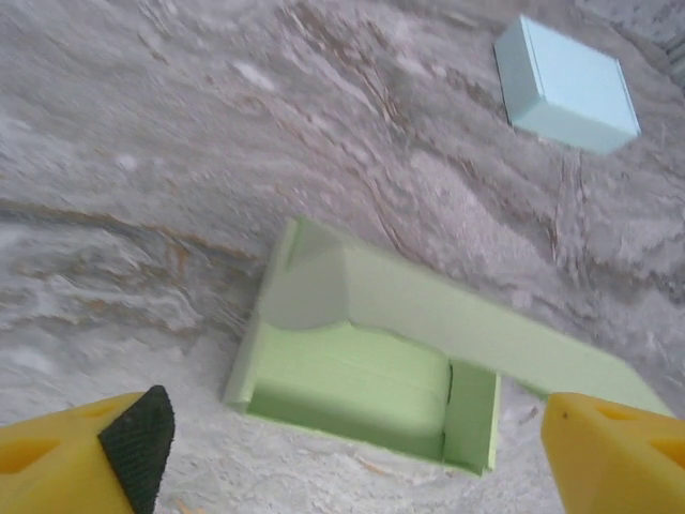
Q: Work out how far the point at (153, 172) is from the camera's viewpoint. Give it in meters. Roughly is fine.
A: Approximately 0.25 m.
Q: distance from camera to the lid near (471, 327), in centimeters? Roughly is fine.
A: It's 14 cm away.
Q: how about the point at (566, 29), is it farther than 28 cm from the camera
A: yes
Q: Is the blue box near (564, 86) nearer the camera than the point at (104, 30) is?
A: no
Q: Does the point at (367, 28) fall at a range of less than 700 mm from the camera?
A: yes
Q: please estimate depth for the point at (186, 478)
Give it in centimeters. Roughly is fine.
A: Its depth is about 21 cm.
